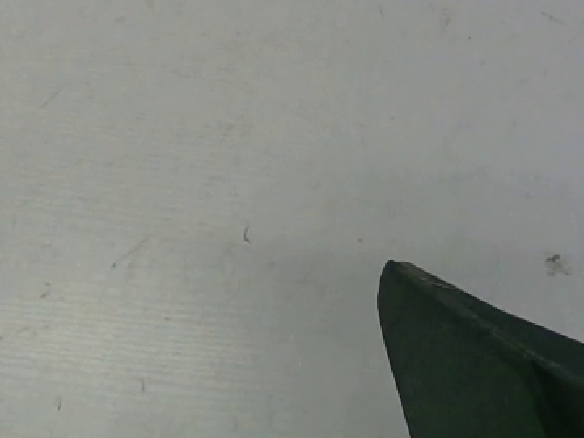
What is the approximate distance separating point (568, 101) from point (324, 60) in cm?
12.5

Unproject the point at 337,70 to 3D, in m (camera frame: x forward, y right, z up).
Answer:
(0.342, 0.023, 0.079)

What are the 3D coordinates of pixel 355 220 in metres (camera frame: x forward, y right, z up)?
(0.316, 0.030, -0.001)

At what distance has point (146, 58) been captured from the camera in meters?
0.34

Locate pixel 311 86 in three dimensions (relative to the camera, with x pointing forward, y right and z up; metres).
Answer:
(0.338, 0.010, 0.070)

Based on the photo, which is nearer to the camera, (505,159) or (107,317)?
(107,317)

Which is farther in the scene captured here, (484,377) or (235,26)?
(235,26)

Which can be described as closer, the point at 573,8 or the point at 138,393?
the point at 138,393

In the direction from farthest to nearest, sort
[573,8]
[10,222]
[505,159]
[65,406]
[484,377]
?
[573,8] → [505,159] → [10,222] → [65,406] → [484,377]

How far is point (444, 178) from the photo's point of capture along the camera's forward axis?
0.33 m

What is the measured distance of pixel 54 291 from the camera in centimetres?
29.4

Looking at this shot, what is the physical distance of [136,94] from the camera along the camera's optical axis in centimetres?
33.1

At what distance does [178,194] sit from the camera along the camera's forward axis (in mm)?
314

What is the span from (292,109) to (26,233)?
0.490ft

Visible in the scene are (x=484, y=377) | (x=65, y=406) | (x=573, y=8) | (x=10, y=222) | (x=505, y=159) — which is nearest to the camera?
(x=484, y=377)

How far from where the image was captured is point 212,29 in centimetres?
34.6

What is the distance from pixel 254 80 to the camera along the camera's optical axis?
338 millimetres

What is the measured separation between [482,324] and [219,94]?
0.25 m

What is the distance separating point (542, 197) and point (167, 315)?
189 millimetres

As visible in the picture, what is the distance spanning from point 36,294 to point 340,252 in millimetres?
147

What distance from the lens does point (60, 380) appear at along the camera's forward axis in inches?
11.09

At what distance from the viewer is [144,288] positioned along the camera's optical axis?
29.8 centimetres

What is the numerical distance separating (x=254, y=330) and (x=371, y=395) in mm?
58
